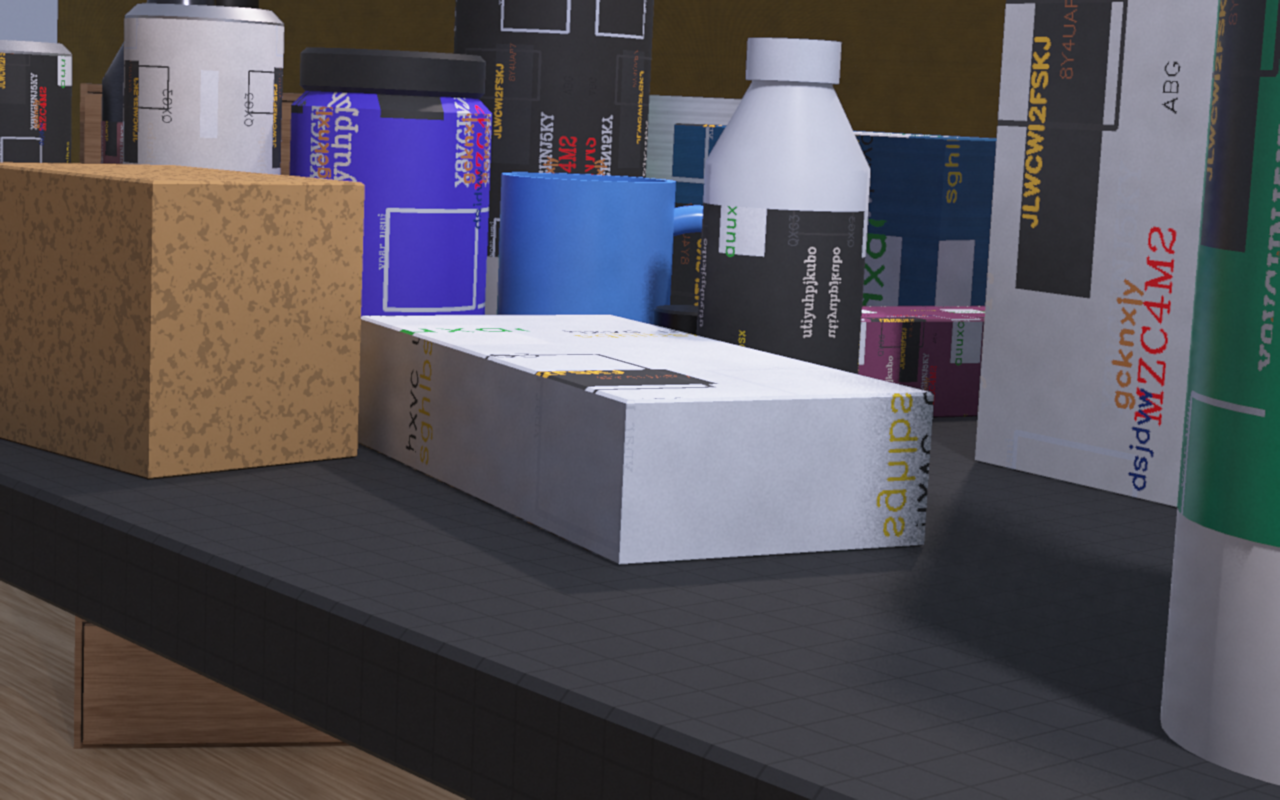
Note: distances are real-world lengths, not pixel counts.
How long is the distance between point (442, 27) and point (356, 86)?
14.890 ft

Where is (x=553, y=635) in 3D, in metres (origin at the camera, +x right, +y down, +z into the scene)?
(-0.018, 0.048, 0.437)

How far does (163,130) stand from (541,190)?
0.457ft

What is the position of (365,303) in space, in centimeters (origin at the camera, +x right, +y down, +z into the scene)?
(-9.4, -3.3, 73.3)

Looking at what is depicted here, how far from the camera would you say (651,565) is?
0.508 meters

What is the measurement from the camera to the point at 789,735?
0.375 meters

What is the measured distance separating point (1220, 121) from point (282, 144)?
1.984m

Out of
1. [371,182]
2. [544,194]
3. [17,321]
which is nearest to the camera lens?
[17,321]

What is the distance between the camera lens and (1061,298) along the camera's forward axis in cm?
65.0

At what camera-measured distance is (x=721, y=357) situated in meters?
0.593

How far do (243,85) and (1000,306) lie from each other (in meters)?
0.260

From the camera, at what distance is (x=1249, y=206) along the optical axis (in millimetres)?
359

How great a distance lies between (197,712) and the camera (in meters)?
2.429

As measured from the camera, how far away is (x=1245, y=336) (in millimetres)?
360

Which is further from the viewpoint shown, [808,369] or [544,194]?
[544,194]

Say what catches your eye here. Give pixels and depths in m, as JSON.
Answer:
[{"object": "box", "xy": [179, 316], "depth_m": 0.587}]

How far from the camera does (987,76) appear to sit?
438.1 centimetres

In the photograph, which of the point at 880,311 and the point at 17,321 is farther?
the point at 880,311
